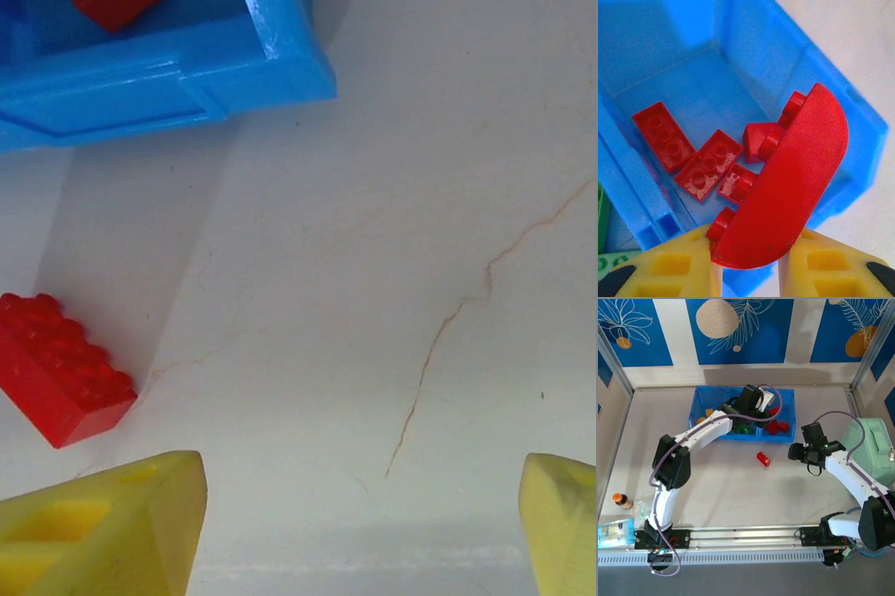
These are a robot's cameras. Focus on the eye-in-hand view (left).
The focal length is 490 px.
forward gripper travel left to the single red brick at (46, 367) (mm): 84
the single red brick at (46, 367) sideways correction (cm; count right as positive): -12.0
